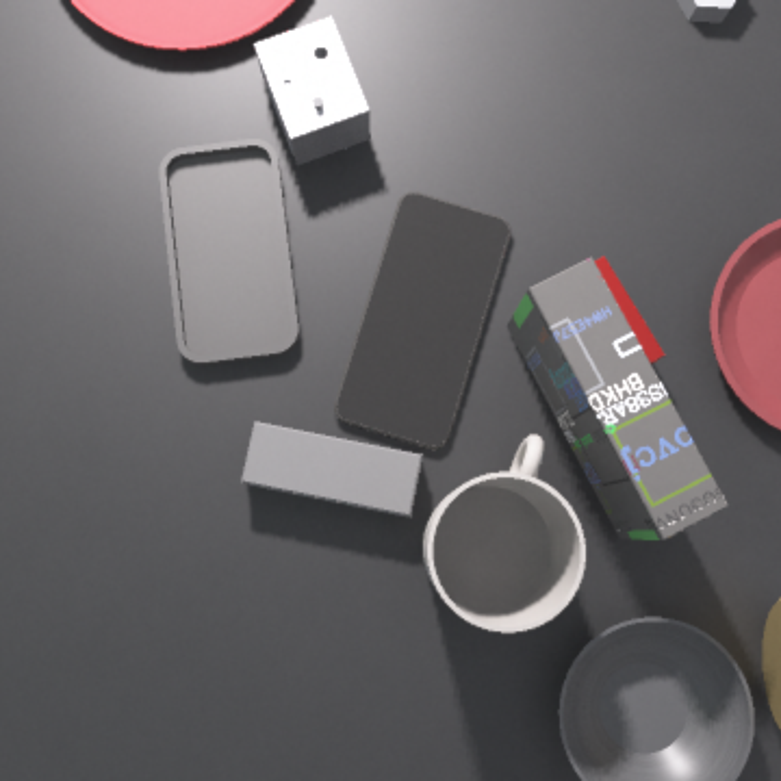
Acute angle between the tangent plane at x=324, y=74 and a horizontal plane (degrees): 0
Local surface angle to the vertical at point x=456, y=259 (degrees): 90
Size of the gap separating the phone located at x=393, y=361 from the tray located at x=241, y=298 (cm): 3.5
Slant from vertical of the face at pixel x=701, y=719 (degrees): 55
